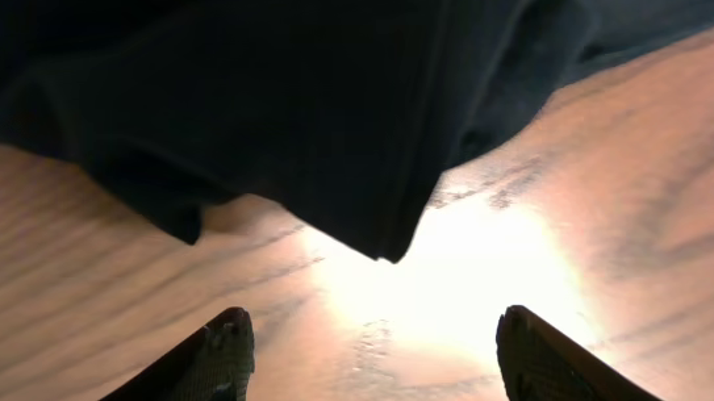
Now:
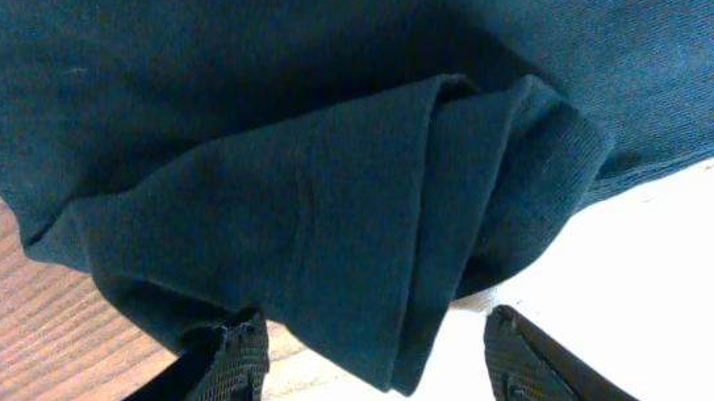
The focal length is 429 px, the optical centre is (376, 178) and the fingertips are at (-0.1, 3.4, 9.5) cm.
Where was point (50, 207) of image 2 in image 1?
out of view
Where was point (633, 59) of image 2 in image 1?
out of view
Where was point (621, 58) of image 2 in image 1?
out of view
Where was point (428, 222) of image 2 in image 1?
[439, 93]
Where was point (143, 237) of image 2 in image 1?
[138, 98]
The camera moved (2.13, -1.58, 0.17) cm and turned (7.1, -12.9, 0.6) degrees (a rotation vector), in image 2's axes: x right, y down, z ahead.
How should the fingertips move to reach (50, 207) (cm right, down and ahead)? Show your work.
Match in image 1: out of view, so can't triangulate
Estimated depth ≈ 10.6 cm
Right of the camera = (x - centre x) * depth / focal length = (50 - 376) * 10.6 / 429 = -8.1 cm
Down from the camera = (y - centre y) * depth / focal length = (207 - 178) * 10.6 / 429 = 0.7 cm
From the fingertips = (right, down, depth) - fingertips = (-8.1, 0.7, 10.6) - (-0.1, 3.4, 9.5) = (-8.0, -2.7, 1.1) cm
Between the fingers? no
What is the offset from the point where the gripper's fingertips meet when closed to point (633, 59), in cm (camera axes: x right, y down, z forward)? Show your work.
Match in image 1: out of view, so can't triangulate
Estimated depth ≈ 8.8 cm
Right of the camera = (x - centre x) * depth / focal length = (633 - 376) * 8.8 / 429 = 5.3 cm
Down from the camera = (y - centre y) * depth / focal length = (59 - 178) * 8.8 / 429 = -2.4 cm
From the fingertips = (right, down, depth) - fingertips = (5.3, -2.4, 8.8) - (-0.1, 3.4, 9.5) = (5.4, -5.8, -0.7) cm
Between the fingers? no
